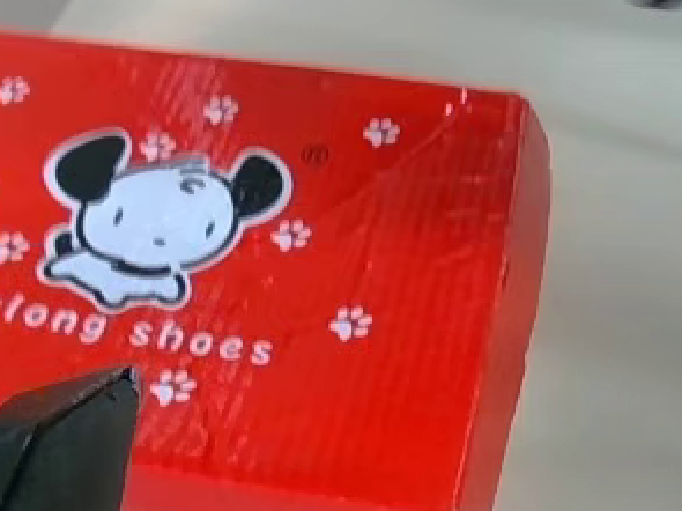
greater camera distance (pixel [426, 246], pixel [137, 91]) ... pixel [137, 91]
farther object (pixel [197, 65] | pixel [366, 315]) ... pixel [197, 65]
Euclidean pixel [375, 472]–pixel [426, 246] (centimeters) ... 6.2
